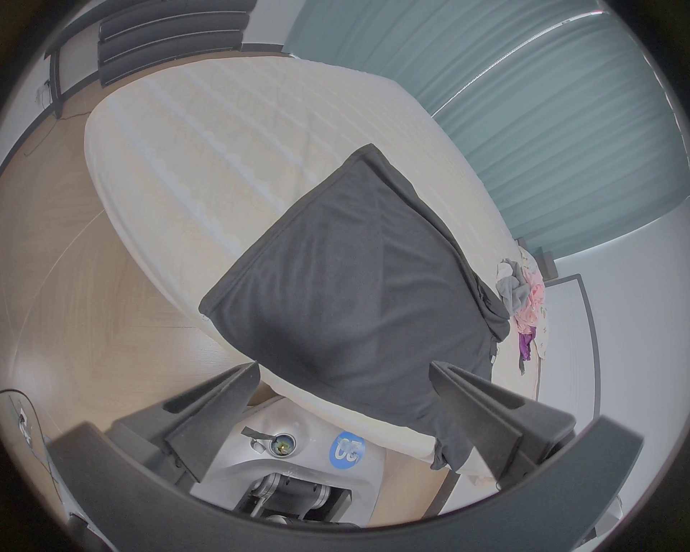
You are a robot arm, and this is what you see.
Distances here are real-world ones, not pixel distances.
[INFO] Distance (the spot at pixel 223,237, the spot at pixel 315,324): 0.133 m.
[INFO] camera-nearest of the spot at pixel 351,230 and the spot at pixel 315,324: The spot at pixel 315,324.
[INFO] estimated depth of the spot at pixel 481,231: 0.597 m.
